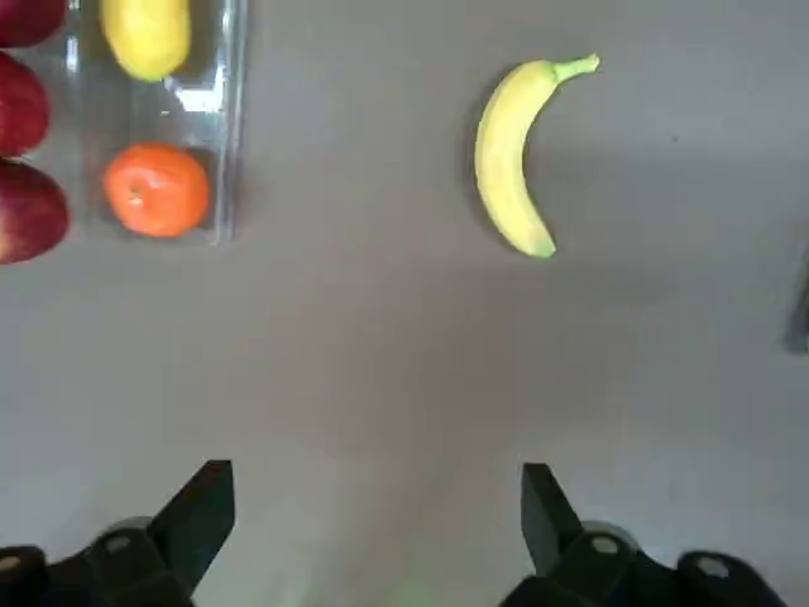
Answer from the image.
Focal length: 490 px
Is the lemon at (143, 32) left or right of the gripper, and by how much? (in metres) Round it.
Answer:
left 0.18
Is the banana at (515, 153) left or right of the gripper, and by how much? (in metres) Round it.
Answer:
right 0.10
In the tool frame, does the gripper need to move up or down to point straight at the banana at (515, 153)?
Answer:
up
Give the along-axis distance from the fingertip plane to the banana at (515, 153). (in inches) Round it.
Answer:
11
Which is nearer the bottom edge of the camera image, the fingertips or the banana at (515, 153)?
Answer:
the fingertips
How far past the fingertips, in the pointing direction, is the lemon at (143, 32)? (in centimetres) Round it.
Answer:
21
